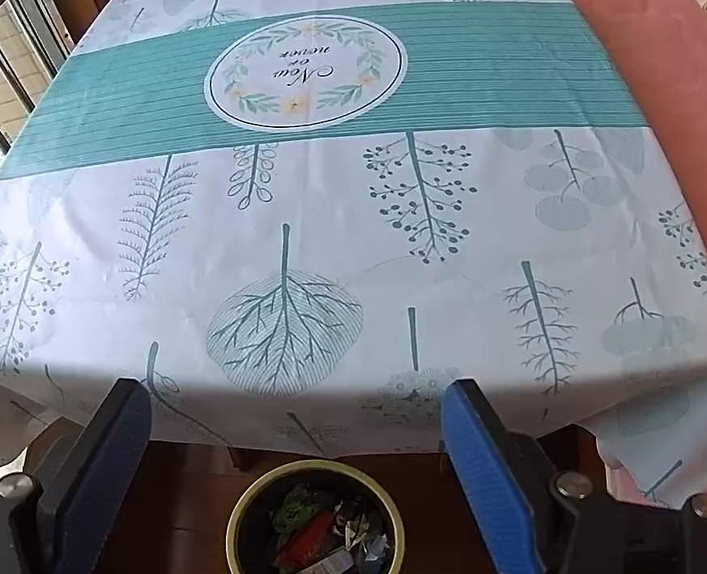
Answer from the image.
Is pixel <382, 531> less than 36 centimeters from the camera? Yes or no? No
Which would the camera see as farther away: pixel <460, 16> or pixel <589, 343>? Pixel <460, 16> is further.
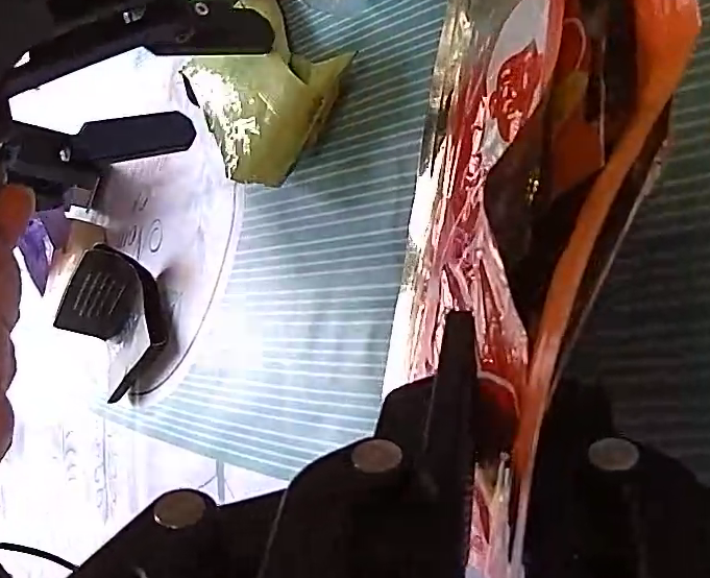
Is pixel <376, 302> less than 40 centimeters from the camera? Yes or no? Yes
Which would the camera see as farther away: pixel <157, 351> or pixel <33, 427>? Pixel <33, 427> is further.
